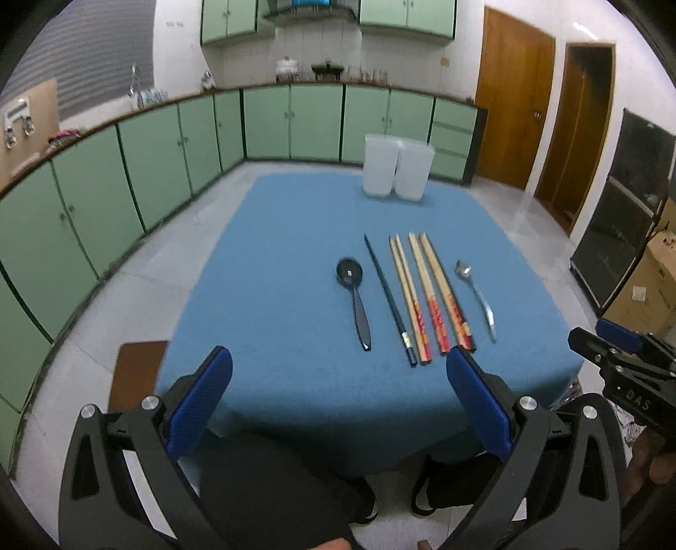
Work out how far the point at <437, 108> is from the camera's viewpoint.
around 1.65 m

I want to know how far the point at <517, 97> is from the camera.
around 1.71 m

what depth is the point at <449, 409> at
around 0.22 m

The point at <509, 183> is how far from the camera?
around 2.39 m

